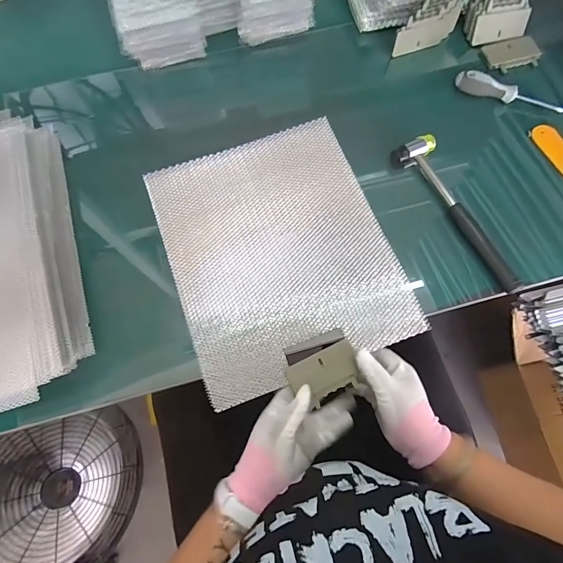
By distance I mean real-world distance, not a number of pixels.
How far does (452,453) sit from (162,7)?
0.647m

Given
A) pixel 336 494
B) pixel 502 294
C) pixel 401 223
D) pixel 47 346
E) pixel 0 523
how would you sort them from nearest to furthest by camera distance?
1. pixel 336 494
2. pixel 47 346
3. pixel 502 294
4. pixel 0 523
5. pixel 401 223

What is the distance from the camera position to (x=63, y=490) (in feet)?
2.599

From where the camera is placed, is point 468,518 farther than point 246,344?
No

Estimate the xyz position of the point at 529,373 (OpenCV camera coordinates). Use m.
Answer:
(0.524, 0.194, 0.756)

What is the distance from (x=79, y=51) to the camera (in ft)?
2.553

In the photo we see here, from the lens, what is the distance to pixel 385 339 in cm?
43.5

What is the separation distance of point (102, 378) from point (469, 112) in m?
1.060

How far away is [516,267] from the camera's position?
2.771 ft

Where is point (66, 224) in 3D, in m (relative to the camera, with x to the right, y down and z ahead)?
(-0.287, -0.076, 0.479)

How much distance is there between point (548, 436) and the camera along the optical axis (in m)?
0.733

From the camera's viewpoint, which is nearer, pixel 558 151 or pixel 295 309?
pixel 295 309

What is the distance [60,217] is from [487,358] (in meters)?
1.131

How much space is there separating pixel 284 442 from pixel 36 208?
401 millimetres

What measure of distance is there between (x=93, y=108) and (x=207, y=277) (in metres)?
0.671

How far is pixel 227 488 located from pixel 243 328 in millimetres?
171

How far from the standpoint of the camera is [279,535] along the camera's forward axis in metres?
0.274

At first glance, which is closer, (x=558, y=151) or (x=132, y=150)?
(x=558, y=151)

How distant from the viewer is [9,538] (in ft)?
2.327

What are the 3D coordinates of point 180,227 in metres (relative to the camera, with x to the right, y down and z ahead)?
(-0.135, -0.072, 0.479)

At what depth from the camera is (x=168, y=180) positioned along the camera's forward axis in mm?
491

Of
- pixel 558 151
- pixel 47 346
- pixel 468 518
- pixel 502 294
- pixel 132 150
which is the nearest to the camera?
pixel 468 518

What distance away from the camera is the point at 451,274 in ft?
3.481
